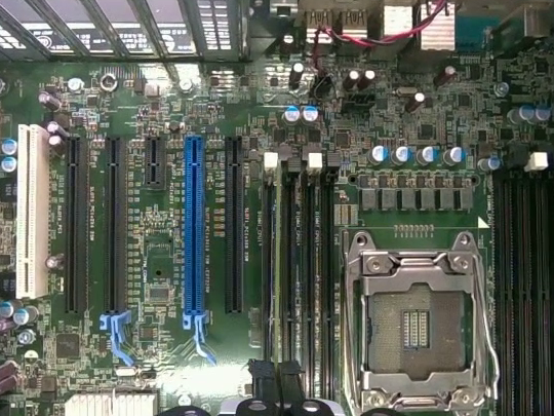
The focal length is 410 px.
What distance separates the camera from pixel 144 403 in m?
0.20

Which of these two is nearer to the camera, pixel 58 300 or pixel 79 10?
pixel 79 10

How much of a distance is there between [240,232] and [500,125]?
0.506ft

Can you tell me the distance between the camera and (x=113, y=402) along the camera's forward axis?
196 mm

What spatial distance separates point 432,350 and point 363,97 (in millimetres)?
138

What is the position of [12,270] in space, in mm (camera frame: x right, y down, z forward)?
(-139, 33, 202)

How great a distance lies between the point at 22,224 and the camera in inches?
7.56

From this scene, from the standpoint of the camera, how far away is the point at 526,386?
218 mm

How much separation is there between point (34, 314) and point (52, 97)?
11.3 centimetres

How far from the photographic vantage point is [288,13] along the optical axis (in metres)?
0.20

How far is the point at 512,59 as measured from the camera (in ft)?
0.76

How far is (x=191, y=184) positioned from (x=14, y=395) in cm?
14.5

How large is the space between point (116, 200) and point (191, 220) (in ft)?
0.14

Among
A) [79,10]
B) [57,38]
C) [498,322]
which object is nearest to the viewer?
[79,10]

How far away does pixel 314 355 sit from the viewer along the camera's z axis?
8.29 inches

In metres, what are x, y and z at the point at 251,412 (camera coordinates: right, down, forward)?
(-0.006, 0.050, 0.096)

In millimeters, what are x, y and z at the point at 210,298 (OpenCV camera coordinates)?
(-35, 48, 210)

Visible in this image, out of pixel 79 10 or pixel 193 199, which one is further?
pixel 193 199

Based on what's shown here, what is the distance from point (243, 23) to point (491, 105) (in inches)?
5.65

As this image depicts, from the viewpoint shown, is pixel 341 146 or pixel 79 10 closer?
pixel 79 10

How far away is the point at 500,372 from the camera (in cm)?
21.6

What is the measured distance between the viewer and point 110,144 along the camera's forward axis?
205mm

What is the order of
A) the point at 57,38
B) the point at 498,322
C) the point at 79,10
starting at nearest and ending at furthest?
1. the point at 79,10
2. the point at 57,38
3. the point at 498,322
